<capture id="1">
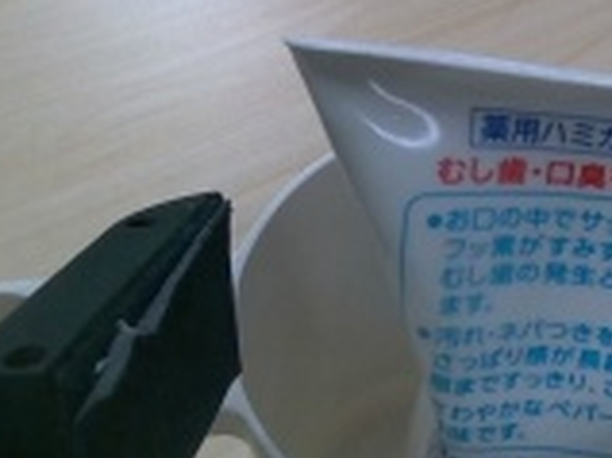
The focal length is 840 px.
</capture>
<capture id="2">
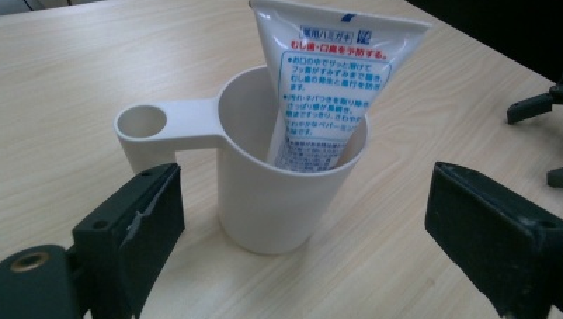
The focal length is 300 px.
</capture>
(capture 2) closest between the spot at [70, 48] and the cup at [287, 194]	the cup at [287, 194]
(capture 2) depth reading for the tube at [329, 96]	12cm
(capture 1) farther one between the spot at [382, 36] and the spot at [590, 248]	the spot at [382, 36]
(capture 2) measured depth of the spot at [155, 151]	13cm
